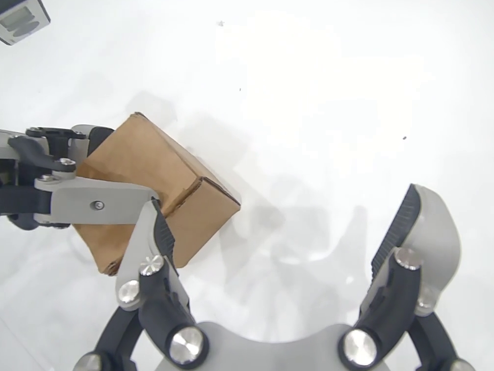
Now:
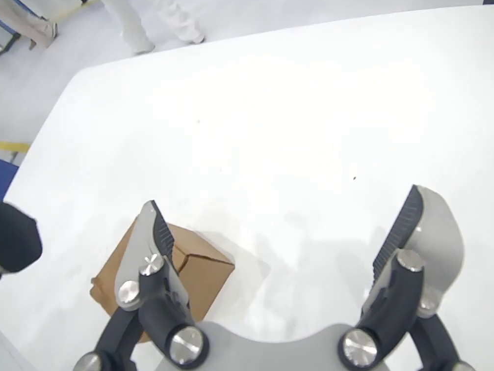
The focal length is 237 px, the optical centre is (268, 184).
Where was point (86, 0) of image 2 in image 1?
out of view
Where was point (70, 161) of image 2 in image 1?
[45, 40]
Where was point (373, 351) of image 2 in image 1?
on the gripper
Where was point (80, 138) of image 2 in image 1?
[62, 14]
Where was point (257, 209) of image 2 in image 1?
[280, 146]
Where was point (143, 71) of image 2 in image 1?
out of view
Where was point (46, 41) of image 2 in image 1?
out of view
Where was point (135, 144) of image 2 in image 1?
[133, 35]
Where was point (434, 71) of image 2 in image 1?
out of view
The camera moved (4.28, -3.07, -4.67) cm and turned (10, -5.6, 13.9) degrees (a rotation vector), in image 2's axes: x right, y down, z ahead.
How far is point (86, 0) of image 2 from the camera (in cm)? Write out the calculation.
Match in image 1: out of view, so can't triangulate
Depth ≈ 320.2 cm
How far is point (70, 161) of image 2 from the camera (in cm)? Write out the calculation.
Match in image 1: (45, 40)
Lens distortion: too large to triangulate
Depth ≈ 46.0 cm
